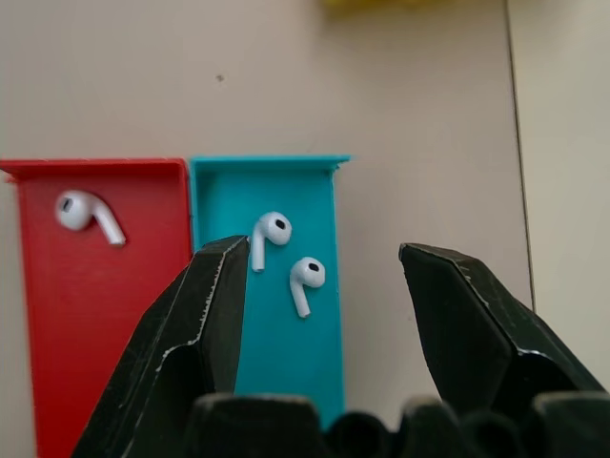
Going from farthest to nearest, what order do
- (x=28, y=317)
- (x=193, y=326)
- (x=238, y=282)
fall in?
(x=28, y=317), (x=238, y=282), (x=193, y=326)

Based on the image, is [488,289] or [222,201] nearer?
[488,289]

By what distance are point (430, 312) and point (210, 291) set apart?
5.0 cm

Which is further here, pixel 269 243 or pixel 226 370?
pixel 269 243

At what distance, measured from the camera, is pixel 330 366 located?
0.186 meters

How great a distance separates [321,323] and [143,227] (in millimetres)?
96

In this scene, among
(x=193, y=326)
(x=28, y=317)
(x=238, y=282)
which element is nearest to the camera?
(x=193, y=326)

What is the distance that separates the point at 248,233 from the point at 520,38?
0.685 ft

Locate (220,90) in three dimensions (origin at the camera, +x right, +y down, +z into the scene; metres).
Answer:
(-0.038, -0.067, 0.181)

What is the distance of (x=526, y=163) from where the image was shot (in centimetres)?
23.0

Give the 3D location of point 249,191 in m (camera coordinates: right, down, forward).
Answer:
(-0.024, -0.018, 0.177)

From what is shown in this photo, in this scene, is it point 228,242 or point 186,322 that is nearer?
point 186,322

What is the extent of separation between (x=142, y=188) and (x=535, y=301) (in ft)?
0.758

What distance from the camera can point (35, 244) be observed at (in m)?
0.158

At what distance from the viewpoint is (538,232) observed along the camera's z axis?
231mm

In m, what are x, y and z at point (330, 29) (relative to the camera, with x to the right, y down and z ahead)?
(0.016, -0.105, 0.196)

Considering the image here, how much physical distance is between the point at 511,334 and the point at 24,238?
0.590ft

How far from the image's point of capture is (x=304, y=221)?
0.612 ft

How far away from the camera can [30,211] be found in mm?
158

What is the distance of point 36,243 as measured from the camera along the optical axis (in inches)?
6.22

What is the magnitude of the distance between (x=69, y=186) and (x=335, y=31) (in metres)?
0.150

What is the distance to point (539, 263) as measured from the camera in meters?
0.230

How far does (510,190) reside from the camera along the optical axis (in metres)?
0.227
